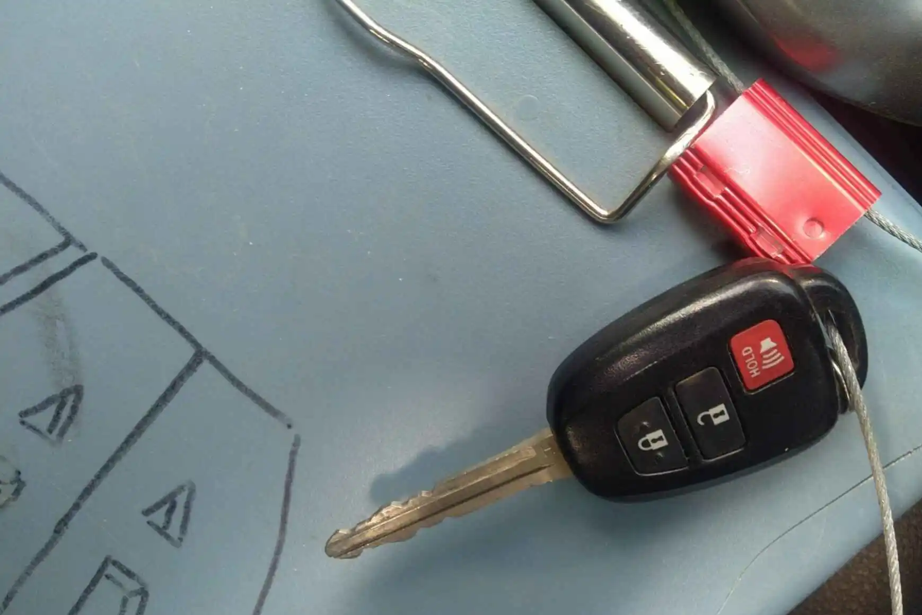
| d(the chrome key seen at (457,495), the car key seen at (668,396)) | 1.8 inches |
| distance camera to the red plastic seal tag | 6.5 inches |
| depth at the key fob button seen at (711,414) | 6.3 inches |
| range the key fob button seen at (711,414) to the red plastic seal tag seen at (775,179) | 1.8 inches |
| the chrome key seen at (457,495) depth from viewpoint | 6.7 inches |
